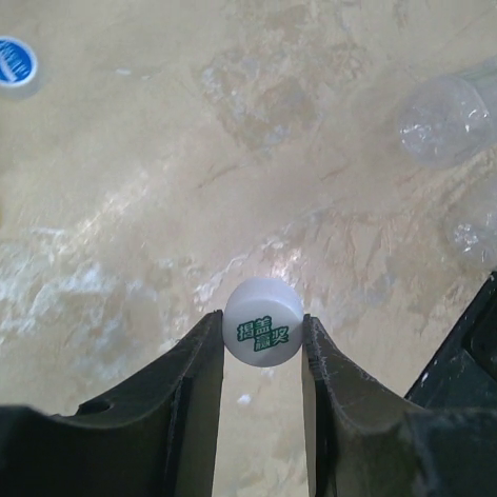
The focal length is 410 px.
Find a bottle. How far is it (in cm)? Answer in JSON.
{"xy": [457, 115], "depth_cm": 26.9}
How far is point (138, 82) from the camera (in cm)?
27.1
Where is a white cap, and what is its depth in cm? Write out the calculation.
Location: (262, 320)
Endpoints: (259, 365), (266, 279)
Apparent span = √((266 − 259)² + (365 − 279)²) = 86 px
True span ≈ 2.9 cm
Distance from the camera = focal length × true span ÷ apparent span = 410 × 2.9 ÷ 86 = 13.8 cm
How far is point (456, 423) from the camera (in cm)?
3.3
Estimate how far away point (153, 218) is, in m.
0.271
